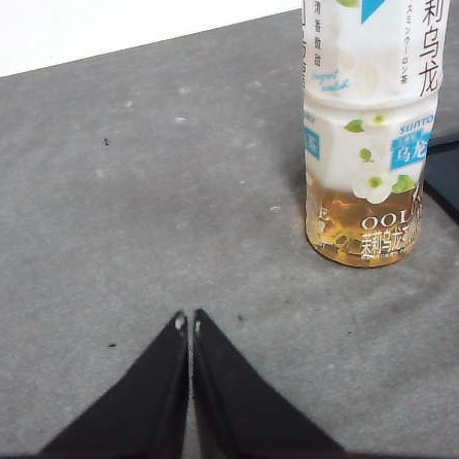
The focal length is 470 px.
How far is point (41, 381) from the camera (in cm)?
24.5
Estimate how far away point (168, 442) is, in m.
0.09
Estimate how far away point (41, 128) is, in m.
0.49
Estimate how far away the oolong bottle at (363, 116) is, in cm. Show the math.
Physical size ~ 5.9 cm
Opposite edges: (303, 116), (434, 116)
Size in the image = 434 - 303 = 131 px
Distance = focal length * physical size / size in the image = 470 * 5.9 / 131 = 21.2 cm
